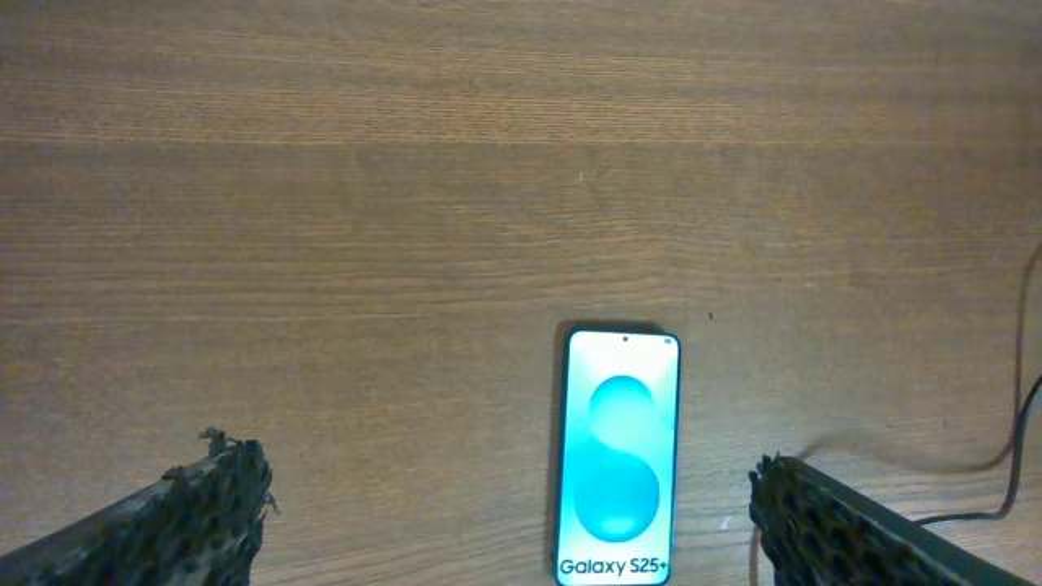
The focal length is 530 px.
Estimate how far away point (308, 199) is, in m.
0.312
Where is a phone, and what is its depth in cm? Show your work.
Position in the image: (621, 397)
Edge pixels: (560, 455), (674, 460)
Apparent span = sqrt((674 - 560)**2 + (460 - 455)**2) = 114 px
Physical span ~ 7.4 cm
Depth = focal length * physical span / apparent span = 530 * 7.4 / 114 = 34.4 cm
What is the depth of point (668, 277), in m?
0.354
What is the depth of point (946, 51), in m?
0.413
